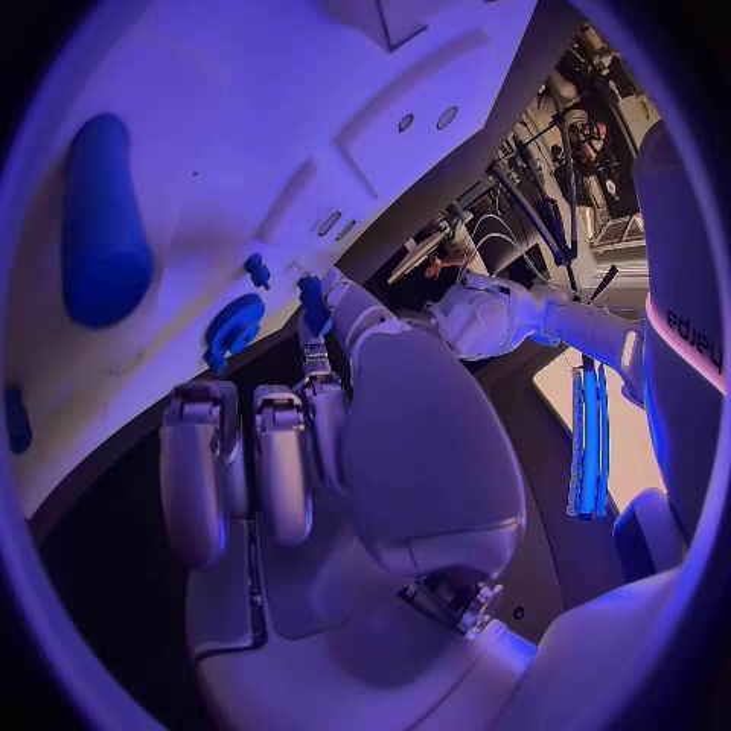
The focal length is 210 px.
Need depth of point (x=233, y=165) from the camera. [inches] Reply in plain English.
2.3 inches.
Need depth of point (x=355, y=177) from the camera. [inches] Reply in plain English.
5.0 inches.
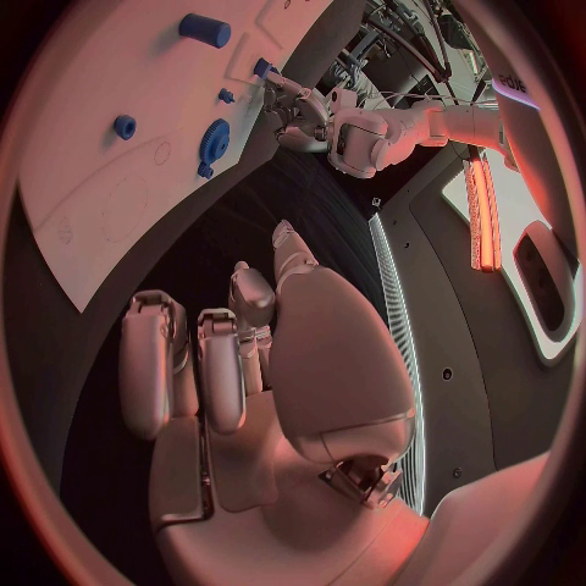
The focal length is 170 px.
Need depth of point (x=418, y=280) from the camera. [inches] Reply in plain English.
54.8 inches.
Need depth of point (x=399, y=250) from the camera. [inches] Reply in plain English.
68.5 inches.
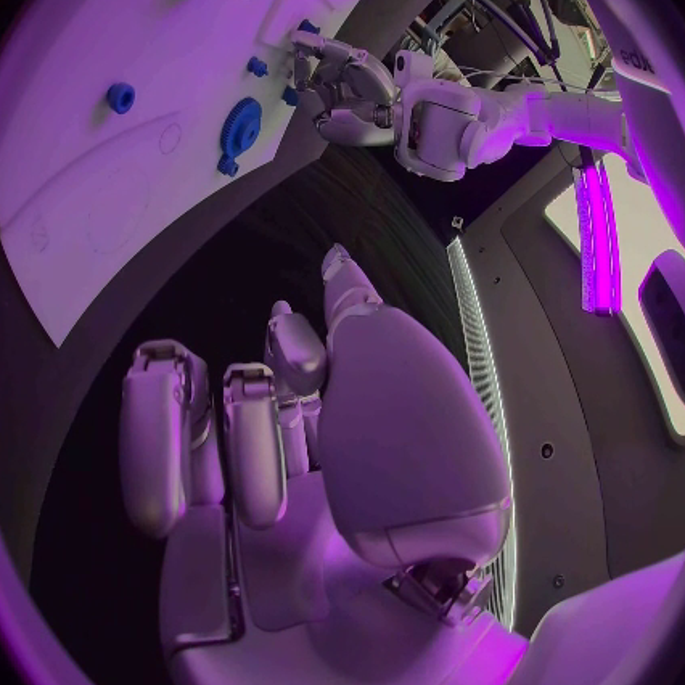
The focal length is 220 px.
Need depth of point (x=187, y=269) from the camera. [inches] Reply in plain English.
11.9 inches.
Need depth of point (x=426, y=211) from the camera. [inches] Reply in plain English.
92.8 inches.
